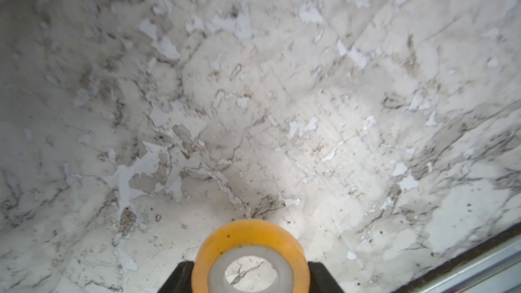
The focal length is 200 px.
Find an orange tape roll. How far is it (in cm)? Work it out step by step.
Pixel: (250, 237)
Opposite edges: (192, 273), (309, 273)
Size in the image = 309 − 192 = 117 px
Actual size ≈ 4.9 cm
Distance from the camera = focal length × actual size / size in the image = 200 × 4.9 / 117 = 8.4 cm
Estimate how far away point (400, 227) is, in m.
0.138
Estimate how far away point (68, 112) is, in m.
0.109
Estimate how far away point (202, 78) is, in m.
0.107
